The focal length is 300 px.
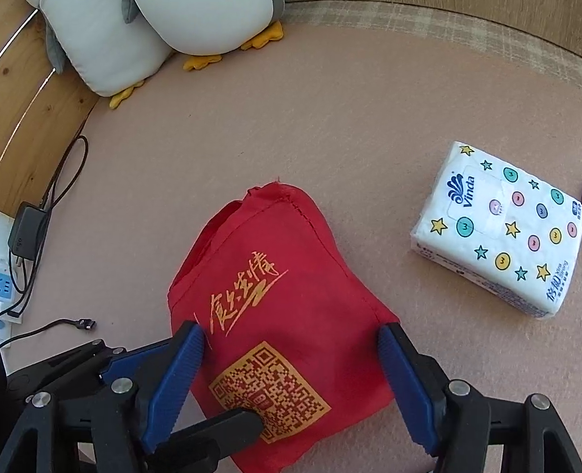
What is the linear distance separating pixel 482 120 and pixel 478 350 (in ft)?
0.42

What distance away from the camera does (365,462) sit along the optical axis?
0.368ft

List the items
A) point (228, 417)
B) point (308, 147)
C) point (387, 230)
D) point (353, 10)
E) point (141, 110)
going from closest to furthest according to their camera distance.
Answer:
point (228, 417)
point (387, 230)
point (308, 147)
point (353, 10)
point (141, 110)

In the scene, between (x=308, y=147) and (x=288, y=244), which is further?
(x=308, y=147)

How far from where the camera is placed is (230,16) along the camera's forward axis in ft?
0.64

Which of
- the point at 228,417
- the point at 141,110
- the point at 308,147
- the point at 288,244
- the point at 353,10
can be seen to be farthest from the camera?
the point at 141,110

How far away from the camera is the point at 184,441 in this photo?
0.08m

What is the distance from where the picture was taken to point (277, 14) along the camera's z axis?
0.712ft

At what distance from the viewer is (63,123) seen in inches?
12.33

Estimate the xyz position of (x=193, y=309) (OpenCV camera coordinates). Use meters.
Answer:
(-0.043, 0.032, 0.125)

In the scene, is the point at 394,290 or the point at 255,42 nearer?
the point at 394,290

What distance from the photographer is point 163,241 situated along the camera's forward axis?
0.650 ft

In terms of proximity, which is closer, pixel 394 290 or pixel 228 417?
pixel 228 417

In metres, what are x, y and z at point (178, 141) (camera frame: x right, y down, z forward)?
(-0.092, -0.078, 0.226)

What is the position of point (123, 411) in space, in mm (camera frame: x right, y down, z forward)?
(-43, 45, 60)

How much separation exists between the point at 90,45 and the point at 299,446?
391 mm

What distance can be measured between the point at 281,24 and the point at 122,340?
12.00 inches

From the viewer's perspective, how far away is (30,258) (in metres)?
0.27

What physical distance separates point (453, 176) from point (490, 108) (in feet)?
0.26

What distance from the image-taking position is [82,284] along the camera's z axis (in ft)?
0.74

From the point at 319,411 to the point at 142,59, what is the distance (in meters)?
0.36

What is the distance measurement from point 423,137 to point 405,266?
0.247ft

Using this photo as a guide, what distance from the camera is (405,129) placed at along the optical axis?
0.519ft
